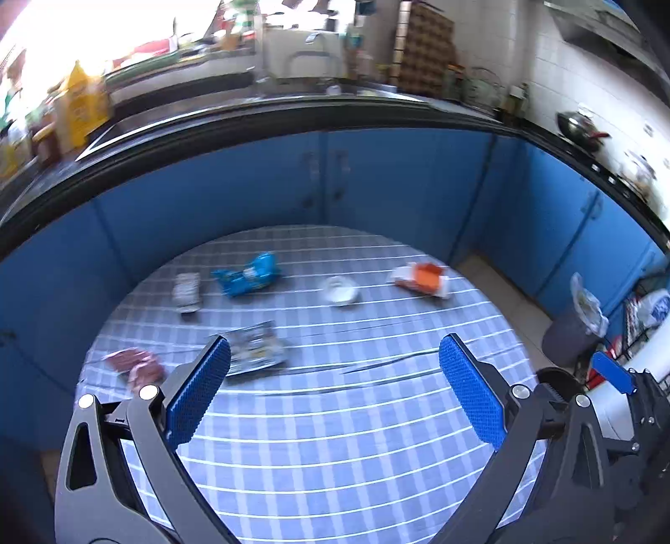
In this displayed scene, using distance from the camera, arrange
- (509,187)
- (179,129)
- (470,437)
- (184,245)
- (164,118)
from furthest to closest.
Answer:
(509,187), (164,118), (184,245), (179,129), (470,437)

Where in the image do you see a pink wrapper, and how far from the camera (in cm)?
[133,360], 20.2 cm

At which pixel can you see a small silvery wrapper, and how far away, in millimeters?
[187, 291], 279 millimeters

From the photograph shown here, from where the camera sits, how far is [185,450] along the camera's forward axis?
0.548 feet

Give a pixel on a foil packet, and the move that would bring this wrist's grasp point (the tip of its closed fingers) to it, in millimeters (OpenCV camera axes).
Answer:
(257,347), offset (-81, 47, 124)

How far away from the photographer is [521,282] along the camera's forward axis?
3.699ft

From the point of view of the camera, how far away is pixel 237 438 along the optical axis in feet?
0.613

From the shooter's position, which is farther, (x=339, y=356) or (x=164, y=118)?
(x=164, y=118)

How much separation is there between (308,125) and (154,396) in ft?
1.308

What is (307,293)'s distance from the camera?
1.034 ft

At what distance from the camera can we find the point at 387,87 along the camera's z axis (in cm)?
65.2

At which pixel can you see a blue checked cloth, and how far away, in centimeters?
(335, 440), 19.7 centimeters

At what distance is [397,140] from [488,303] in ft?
1.190

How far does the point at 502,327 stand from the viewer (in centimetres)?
29.1

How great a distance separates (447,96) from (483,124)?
25.71 inches

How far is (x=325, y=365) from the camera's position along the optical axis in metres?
0.250

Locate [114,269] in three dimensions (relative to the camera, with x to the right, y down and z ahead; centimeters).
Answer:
(-33.7, -0.1, 29.0)

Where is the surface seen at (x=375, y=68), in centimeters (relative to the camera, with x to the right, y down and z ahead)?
(15.9, -77.8, 77.0)

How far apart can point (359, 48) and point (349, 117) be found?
0.673 m

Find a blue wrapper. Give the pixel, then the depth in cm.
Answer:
(246, 276), 29.4 cm

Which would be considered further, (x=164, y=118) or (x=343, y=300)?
(x=164, y=118)

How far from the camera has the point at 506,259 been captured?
117.5 centimetres
